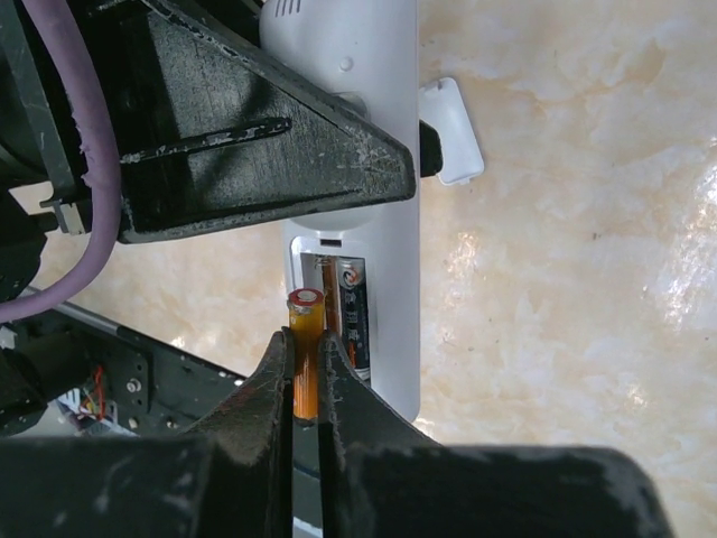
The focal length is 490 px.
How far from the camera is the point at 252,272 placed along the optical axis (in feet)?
1.252

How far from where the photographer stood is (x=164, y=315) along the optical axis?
43.2cm

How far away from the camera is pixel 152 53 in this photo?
12.6 centimetres

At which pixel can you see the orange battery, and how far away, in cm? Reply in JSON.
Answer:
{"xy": [304, 353], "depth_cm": 11.8}

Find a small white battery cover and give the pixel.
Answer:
(448, 128)

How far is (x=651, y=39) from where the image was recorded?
252mm

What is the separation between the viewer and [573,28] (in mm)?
262

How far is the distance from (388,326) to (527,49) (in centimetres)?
20.2

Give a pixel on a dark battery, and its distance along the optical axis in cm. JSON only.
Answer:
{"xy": [352, 308], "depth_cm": 14.9}

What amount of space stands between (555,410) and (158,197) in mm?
287

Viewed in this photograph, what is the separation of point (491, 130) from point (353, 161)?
0.633ft

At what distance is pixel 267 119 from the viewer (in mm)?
124

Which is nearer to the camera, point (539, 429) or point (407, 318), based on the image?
point (407, 318)

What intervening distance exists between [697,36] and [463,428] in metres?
0.266

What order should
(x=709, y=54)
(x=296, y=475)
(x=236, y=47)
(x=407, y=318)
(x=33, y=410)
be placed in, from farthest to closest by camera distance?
1. (x=33, y=410)
2. (x=709, y=54)
3. (x=407, y=318)
4. (x=236, y=47)
5. (x=296, y=475)

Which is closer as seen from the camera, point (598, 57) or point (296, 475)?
point (296, 475)

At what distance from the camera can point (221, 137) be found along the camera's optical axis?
0.126 metres

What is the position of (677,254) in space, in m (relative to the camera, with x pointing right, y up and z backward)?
(0.173, 0.008, -0.275)

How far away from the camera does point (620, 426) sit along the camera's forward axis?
12.26 inches

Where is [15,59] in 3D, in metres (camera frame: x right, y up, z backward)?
(-0.093, 0.057, -0.124)
